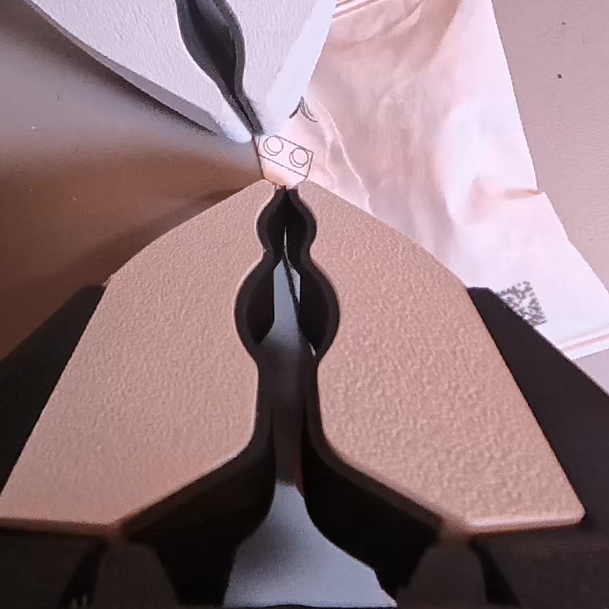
Give me the range from the camera to the packet at pixel (430, 170). Report lengths in centimeters.
=> 13.1 cm
Estimate how far from the lens the spot at pixel (411, 226) is. Report lengths in centimeters.
=> 13.7 cm
How far does the spot at pixel (366, 419) sit from the spot at pixel (403, 503)? Report lengths in centimeters.
=> 1.1 cm
From this vantage point, how far off is the spot at pixel (403, 503)? Report lengths in centimeters.
=> 6.9 cm
I'd like the distance from the camera to the spot at pixel (24, 572). Report lengths in centimeters.
=> 6.2 cm
